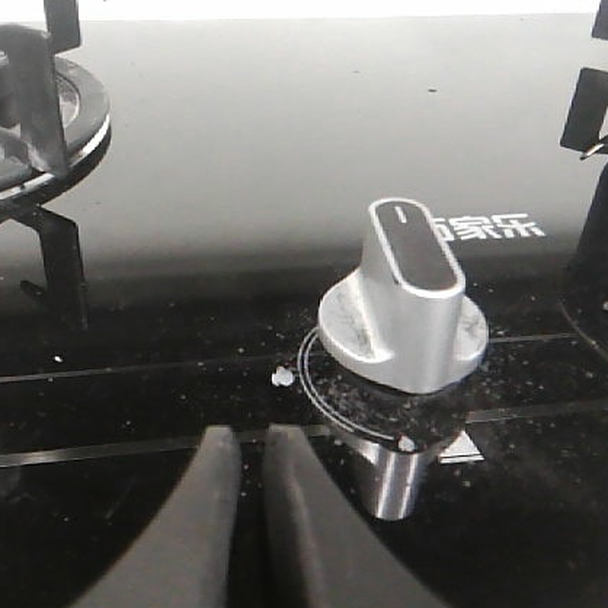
Question: Test: the silver knob at pixel (402, 304) width greater than 70 millimetres?
Answer: no

